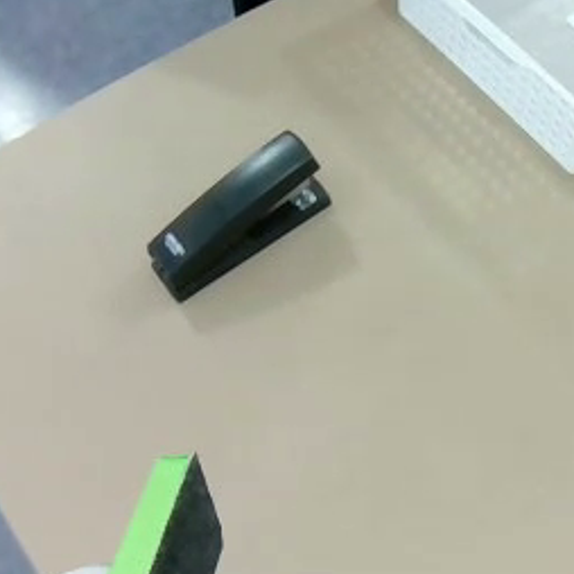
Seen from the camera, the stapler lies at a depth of 475 millimeters.
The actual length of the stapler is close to 115 millimeters.
